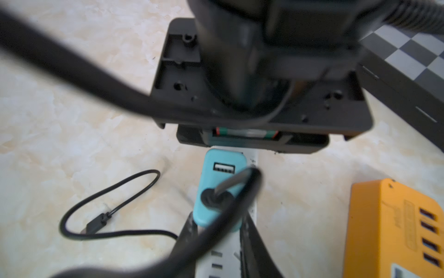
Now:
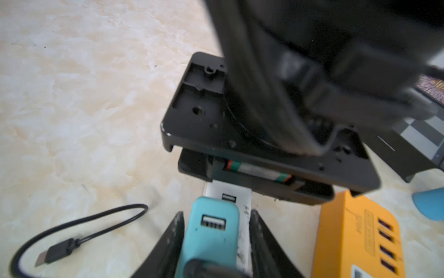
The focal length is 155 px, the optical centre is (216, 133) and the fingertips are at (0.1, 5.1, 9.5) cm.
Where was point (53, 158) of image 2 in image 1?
[70, 179]
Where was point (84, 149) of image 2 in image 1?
[99, 166]
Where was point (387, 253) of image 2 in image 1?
[430, 246]
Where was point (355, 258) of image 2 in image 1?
[395, 256]
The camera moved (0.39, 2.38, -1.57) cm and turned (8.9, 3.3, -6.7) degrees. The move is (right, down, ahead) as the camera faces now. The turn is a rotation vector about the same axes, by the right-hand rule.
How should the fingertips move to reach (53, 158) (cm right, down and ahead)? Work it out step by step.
In image 1: (70, 179)
Lens distortion: small
With the camera's turn undone = (70, 179) rotated by (-8.9, -3.3, 6.7) degrees = (37, 190)
Shift in y = 190 − 158 = 32 px
Pixels from centre = 190 − 133 = 57 px
Depth = (focal length × move down − pixels from centre × move ahead) / shift = (155 × 2.38 − 57 × (-1.57)) / 32 = (368.9 − (-89.49)) / 32 = 458.39 / 32 = 14.3 cm
Right of the camera ≈ -15.1 cm
Down from the camera ≈ 2.1 cm
From the fingertips = (right, down, depth) − fingertips = (-15.1, 2.1, 14.3) − (0.1, 5.1, 9.5) = (-15.2, -3.0, 4.8) cm
Would closing now pinch that exact spot? no
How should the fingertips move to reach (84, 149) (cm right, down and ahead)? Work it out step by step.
In image 1: (99, 166)
Lens distortion: small
With the camera's turn undone = (99, 166) rotated by (-8.9, -3.3, 6.7) degrees = (74, 178)
Shift in y = 178 − 149 = 29 px
Pixels from centre = 178 − 133 = 45 px
Depth = (focal length × move down − pixels from centre × move ahead) / shift = (155 × 2.38 − 45 × (-1.57)) / 29 = (368.9 − (-70.65)) / 29 = 439.55 / 29 = 15.2 cm
Right of the camera = (x − centre x) × depth / focal length = (84 − 216) × 15.2 / 155 = -12.9 cm
Down from the camera = (y − centre y) × depth / focal length = (149 − 133) × 15.2 / 155 = 1.6 cm
From the fingertips = (right, down, depth) − fingertips = (-12.9, 1.6, 15.2) − (0.1, 5.1, 9.5) = (-13.0, -3.5, 5.7) cm
Would closing now pinch that exact spot? no
